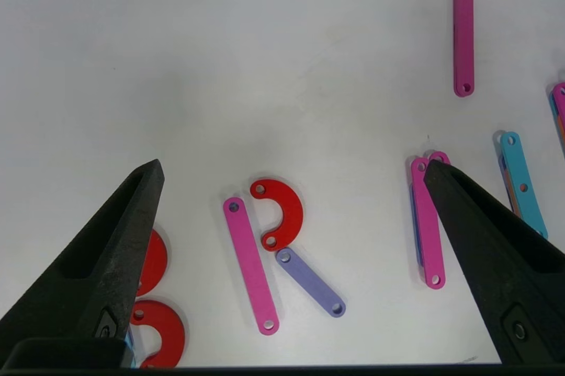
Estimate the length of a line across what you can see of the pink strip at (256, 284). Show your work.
True size ≈ 13.1 cm
Endpoints: (231, 198), (271, 333)
Size in pixels = sqrt((271 - 231)^2 + (333 - 198)^2) = 141 px
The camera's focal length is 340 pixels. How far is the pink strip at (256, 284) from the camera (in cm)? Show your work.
Distance from the camera = focal length * true size / size in pixels = 340 * 13.1 / 141 = 31.6 cm
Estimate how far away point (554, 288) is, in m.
0.073
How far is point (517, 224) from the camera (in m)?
0.089
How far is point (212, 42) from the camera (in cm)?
32.9
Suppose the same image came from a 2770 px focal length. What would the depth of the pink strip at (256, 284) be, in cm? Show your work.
Distance from the camera = focal length * true size / size in pixels = 2770 * 13.1 / 141 = 257.4 cm
